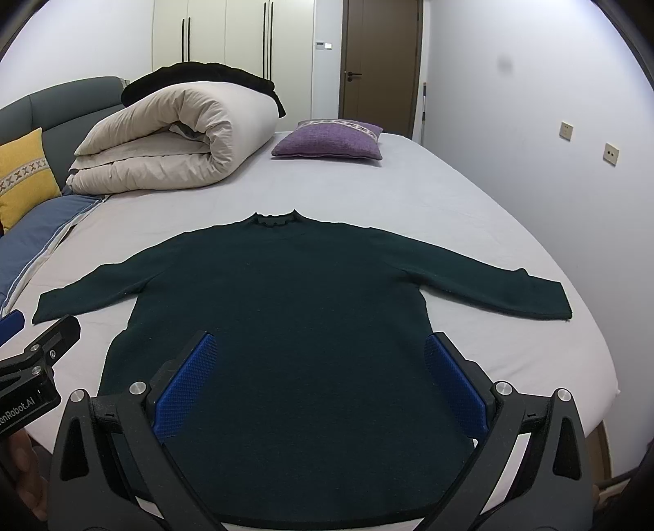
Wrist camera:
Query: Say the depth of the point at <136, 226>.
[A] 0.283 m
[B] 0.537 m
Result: [B] 0.537 m
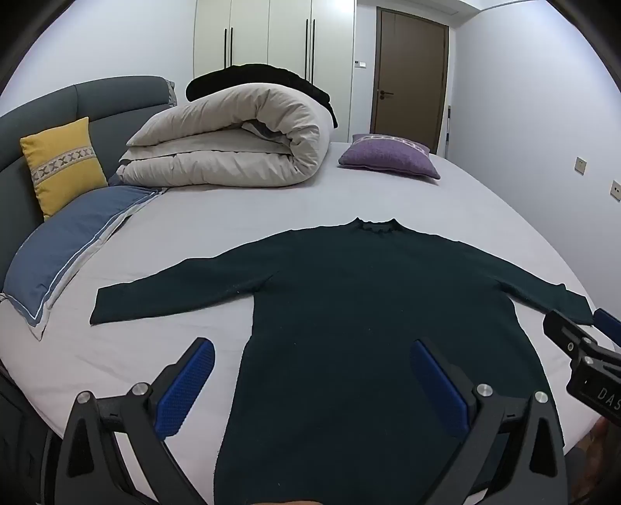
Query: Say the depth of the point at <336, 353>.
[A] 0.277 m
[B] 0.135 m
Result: [A] 0.277 m
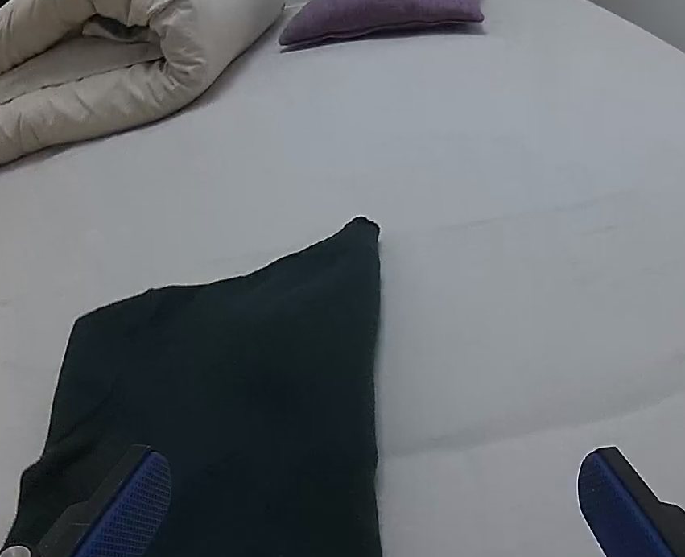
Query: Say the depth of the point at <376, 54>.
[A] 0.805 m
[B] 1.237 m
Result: [A] 0.805 m
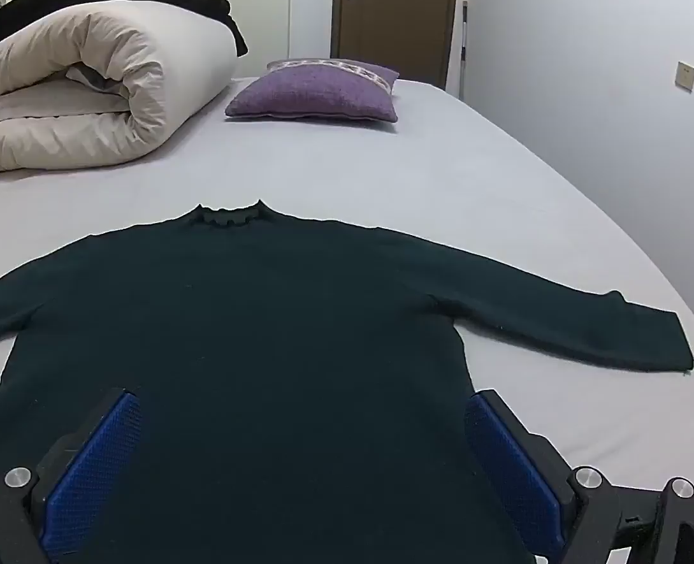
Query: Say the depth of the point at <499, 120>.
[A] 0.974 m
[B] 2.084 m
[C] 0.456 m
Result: [B] 2.084 m
